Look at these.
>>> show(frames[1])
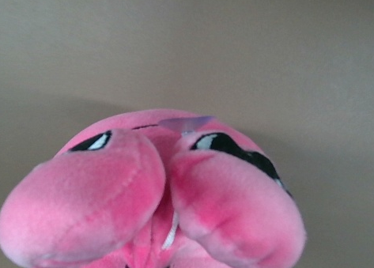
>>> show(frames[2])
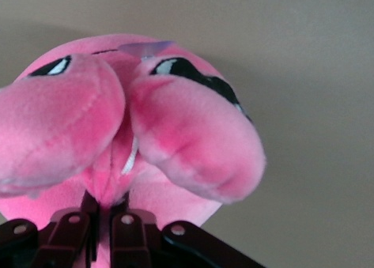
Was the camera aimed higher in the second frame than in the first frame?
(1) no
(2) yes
(1) no
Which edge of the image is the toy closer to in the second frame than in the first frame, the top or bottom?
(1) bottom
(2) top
(2) top
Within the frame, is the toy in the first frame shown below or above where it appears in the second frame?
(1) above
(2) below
(2) below
